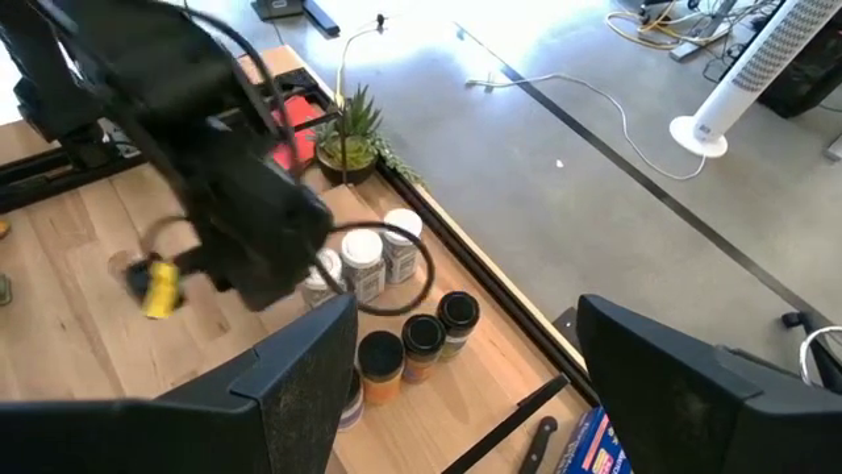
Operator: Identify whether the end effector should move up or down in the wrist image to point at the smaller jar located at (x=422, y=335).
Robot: down
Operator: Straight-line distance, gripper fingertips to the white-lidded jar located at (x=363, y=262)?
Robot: around 0.361 meters
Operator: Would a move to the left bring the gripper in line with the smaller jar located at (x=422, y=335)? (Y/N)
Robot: Y
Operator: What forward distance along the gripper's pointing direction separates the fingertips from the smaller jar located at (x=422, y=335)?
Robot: around 0.265 meters
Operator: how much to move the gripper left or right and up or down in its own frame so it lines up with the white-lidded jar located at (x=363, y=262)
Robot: 0.082 meters left / 0.130 meters down
